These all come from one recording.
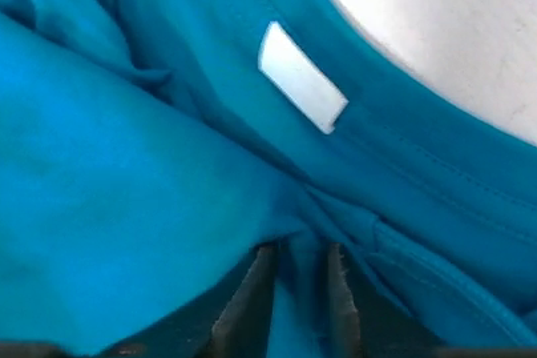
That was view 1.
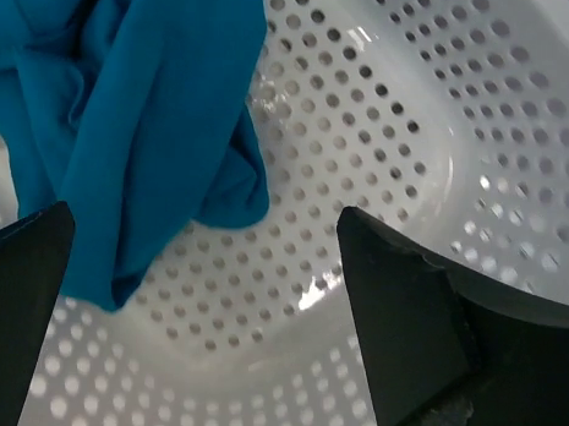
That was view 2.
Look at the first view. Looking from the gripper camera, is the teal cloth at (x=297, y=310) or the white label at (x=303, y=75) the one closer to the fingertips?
The teal cloth.
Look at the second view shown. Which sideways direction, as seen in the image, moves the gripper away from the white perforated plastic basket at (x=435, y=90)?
Left.
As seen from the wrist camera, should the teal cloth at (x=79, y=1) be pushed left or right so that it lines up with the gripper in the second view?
Right.
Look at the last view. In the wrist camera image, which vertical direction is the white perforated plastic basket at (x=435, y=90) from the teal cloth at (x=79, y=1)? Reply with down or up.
Down.
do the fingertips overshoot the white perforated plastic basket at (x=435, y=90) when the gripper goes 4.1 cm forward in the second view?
No.
